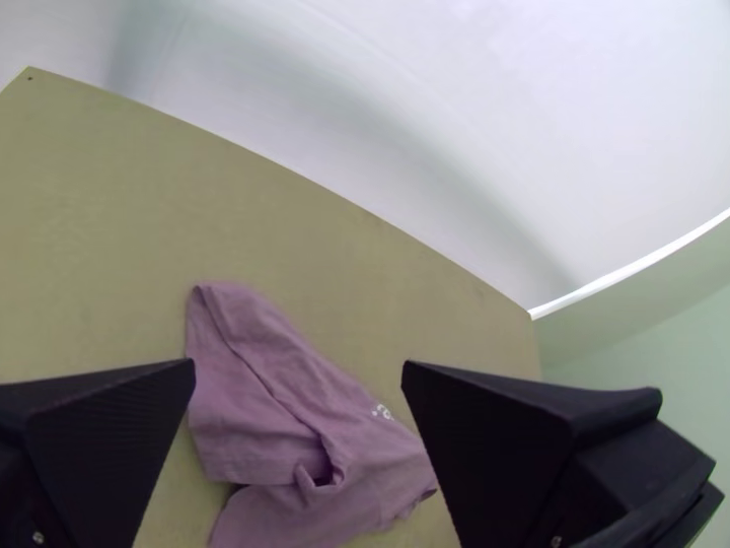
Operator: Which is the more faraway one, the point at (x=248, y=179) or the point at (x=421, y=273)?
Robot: The point at (x=421, y=273)
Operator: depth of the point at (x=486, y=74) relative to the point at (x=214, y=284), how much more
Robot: About 10.9 cm
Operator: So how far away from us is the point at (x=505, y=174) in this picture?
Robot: About 61.8 cm
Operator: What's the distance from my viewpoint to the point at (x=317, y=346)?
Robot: About 39.6 cm
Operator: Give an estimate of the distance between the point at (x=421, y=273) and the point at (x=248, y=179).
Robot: About 32.9 cm
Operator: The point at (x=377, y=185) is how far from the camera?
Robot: About 64.0 cm
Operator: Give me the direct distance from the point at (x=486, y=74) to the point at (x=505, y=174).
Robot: About 22.2 cm
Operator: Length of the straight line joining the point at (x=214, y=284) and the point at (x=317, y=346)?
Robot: About 13.9 cm
